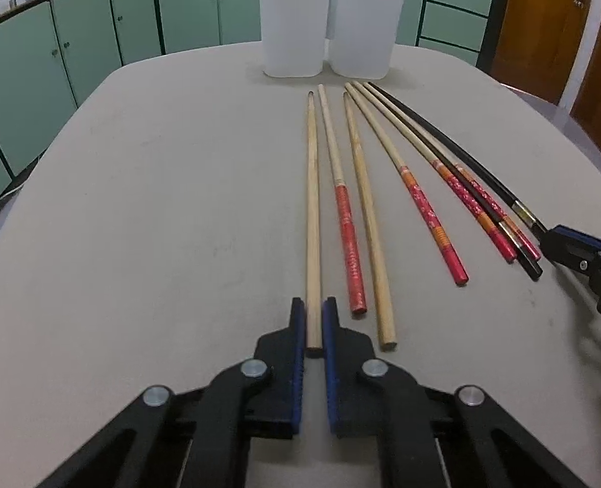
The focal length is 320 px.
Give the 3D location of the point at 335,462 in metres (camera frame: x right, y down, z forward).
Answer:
(0.011, 0.077, 0.090)

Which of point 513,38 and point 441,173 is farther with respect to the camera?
point 513,38

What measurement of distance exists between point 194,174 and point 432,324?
162mm

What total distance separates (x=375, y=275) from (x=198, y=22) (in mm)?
2127

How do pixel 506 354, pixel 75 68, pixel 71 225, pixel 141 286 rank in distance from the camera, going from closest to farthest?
pixel 506 354
pixel 141 286
pixel 71 225
pixel 75 68

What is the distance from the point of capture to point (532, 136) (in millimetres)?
245

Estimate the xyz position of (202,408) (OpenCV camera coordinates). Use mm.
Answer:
(-23, 38, 63)

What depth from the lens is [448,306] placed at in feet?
0.430

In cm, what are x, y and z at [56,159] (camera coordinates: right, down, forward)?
(-22.3, -7.4, 21.5)

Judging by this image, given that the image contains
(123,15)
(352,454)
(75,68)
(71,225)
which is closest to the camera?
(352,454)

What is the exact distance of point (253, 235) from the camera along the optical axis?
158 mm

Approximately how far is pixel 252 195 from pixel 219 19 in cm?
197.5

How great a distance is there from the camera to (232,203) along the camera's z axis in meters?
0.172

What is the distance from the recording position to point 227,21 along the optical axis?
1545 mm

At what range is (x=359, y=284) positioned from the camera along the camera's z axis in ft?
0.441

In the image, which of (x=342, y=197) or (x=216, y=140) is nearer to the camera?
(x=342, y=197)

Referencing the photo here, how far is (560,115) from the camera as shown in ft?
5.358

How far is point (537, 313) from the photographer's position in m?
0.124

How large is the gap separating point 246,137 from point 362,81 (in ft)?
0.536

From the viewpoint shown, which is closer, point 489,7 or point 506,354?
point 506,354

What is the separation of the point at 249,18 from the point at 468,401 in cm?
203.1

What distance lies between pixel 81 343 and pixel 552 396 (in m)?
0.218

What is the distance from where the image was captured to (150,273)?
0.142 m
